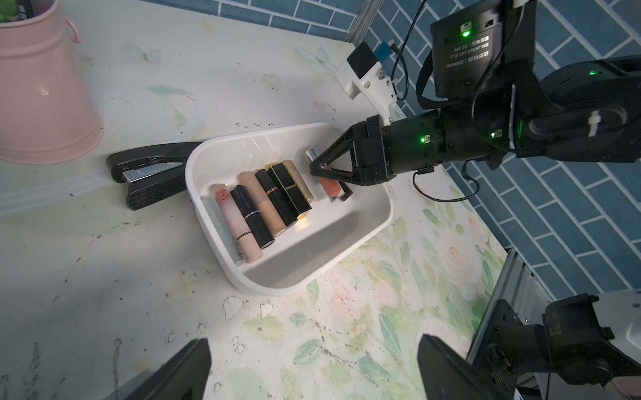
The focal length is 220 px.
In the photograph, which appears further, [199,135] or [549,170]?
[549,170]

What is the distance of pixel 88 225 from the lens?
0.661ft

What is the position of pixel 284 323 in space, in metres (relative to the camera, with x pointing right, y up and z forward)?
(-0.031, -0.110, 0.242)

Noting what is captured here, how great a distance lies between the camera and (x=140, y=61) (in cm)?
30.0

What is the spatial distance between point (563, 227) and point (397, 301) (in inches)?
19.36

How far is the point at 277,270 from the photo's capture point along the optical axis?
0.265m

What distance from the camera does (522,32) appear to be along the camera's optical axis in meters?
0.164

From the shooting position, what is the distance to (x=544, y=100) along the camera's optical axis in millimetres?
174

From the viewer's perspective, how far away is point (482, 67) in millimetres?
179

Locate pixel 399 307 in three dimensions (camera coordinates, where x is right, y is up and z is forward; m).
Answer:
(0.125, -0.127, 0.326)

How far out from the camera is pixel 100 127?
0.765ft

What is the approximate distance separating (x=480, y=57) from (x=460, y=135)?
0.198 ft

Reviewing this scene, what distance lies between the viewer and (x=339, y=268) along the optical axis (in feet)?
1.001

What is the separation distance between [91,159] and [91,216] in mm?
59

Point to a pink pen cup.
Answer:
(42, 87)

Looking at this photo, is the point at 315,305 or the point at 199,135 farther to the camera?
the point at 199,135

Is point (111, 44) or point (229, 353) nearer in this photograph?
point (229, 353)

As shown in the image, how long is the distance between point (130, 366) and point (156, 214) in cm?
12.5

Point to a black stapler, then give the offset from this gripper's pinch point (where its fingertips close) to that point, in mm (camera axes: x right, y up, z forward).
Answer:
(152,174), offset (-158, 88, 126)
